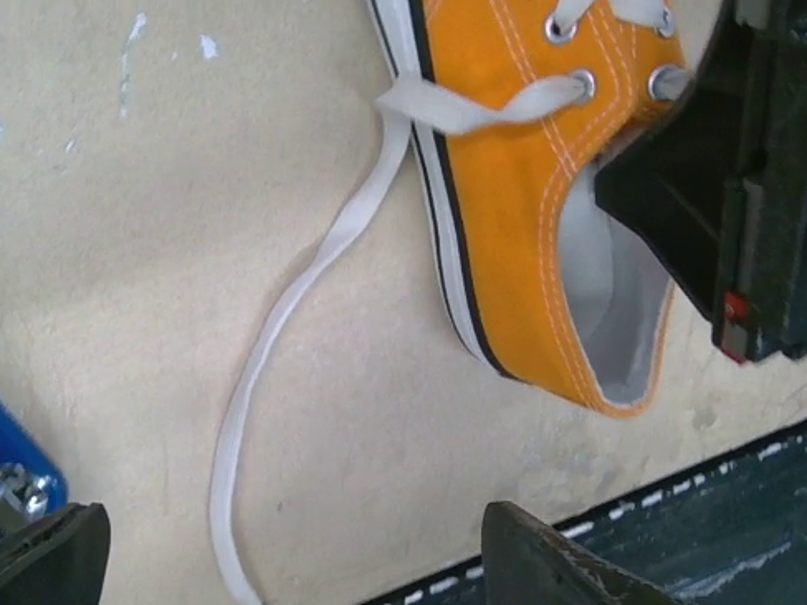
<question>Of the gripper's left or right sides in the wrist camera view, which one lacks the shoe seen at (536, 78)? Answer in JSON.</question>
<answer>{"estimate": "left"}</answer>
<question>Which image direction, right or left, takes a centred tool toward the shoe? Answer in JSON.</question>
<answer>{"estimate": "right"}</answer>
